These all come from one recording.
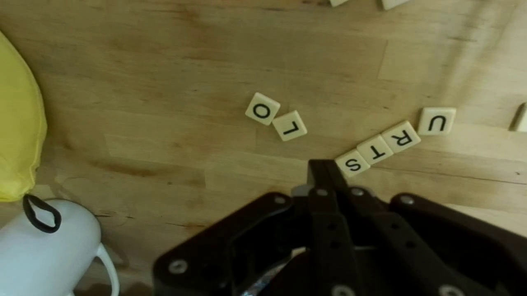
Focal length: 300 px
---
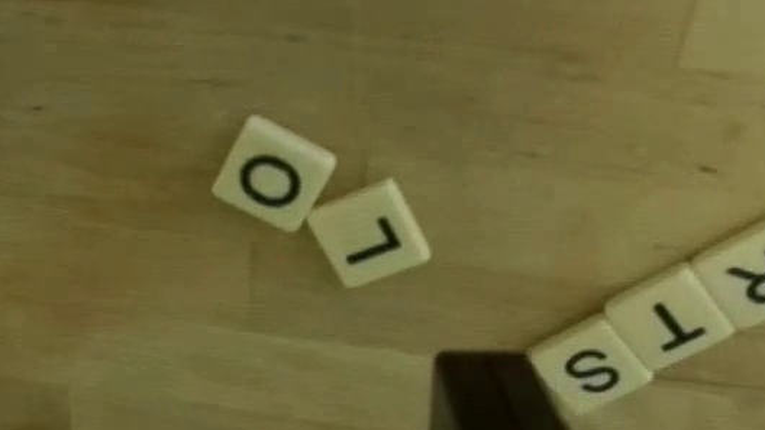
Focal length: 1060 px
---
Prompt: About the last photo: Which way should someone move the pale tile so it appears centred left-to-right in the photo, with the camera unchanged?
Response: left

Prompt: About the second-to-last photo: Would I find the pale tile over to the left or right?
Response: right

